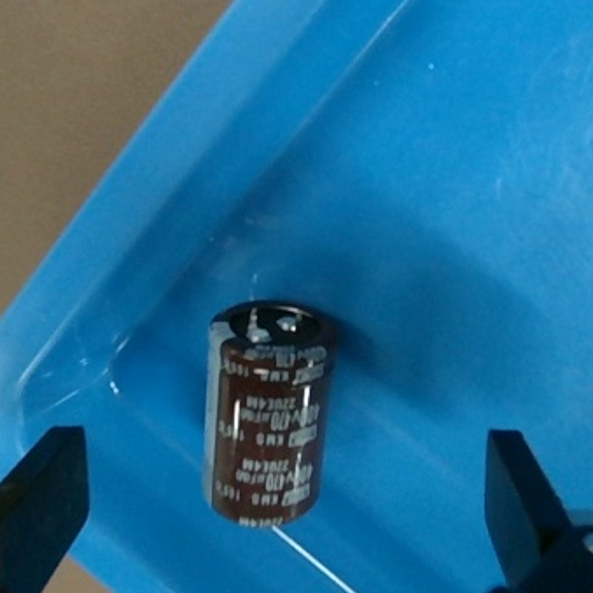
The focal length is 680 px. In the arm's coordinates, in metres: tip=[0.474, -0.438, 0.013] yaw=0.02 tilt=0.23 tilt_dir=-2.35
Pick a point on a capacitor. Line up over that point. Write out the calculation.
Capacitor: at (272, 361)
Spot straight below the gripper: (286, 466)
Error right in the image ~ 0.000 m
Error up in the image ~ 0.034 m
Image right, in the arm's axes = (cos(yaw), sin(yaw)) = (cos(0.02), sin(0.02)) = (1.000, 0.020)
Image up, in the arm's axes = (-sin(yaw), cos(yaw)) = (-0.020, 1.000)
Move = error right * image right + error up * image up = 0.000 * (1.000, 0.020) + 0.034 * (-0.020, 1.000) = (-0.001, 0.034) m
Goal = tip + move = (0.474, -0.438) + (-0.001, 0.034) = (0.473, -0.404) m
Distance to move = sqrt((-0.001)**2 + 0.034**2) = 0.034 m
Lined up to begin with (within 0.02 m)? 0.034 >= 0.02, so no
